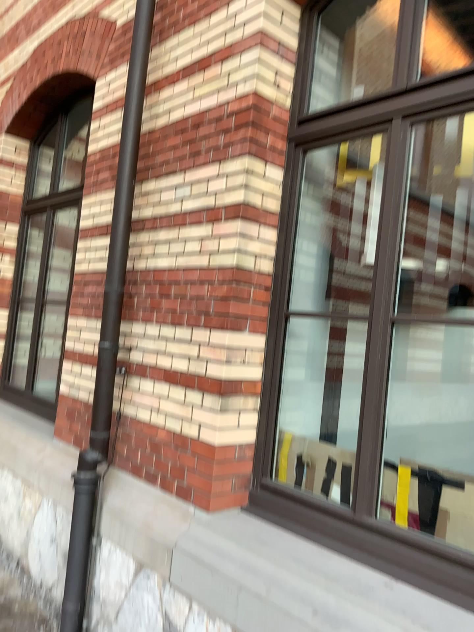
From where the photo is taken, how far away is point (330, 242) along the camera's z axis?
264 cm

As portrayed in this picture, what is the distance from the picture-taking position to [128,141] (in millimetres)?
2740

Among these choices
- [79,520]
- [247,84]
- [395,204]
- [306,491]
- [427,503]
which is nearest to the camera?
[427,503]

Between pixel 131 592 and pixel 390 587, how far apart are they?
1.34 meters

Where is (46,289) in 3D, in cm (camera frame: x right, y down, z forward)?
(-158, -17, 438)

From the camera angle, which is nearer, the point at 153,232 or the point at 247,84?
the point at 247,84

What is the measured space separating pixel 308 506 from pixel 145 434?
93 centimetres

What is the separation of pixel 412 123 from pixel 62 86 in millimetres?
3216

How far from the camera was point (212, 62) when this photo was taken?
102 inches

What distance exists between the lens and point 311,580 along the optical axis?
1791mm

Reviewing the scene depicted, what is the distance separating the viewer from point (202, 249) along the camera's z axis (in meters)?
2.48

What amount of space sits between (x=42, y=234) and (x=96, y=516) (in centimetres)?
270

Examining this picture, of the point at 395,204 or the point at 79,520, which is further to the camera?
the point at 79,520

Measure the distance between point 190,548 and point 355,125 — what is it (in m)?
1.89

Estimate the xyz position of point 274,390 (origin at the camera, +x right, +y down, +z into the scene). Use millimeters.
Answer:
(175, 372, 2418)

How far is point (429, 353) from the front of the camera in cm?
239

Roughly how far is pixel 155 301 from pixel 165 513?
102 cm

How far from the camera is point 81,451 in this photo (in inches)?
108

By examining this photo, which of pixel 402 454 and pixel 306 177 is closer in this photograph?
pixel 402 454

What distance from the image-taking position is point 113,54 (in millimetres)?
3324

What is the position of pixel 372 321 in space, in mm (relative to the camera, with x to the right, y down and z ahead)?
(531, 46, 2041)

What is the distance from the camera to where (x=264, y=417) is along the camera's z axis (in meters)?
2.39

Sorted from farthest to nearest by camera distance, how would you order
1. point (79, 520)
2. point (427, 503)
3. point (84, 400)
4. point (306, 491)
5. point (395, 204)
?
point (84, 400) → point (79, 520) → point (306, 491) → point (395, 204) → point (427, 503)
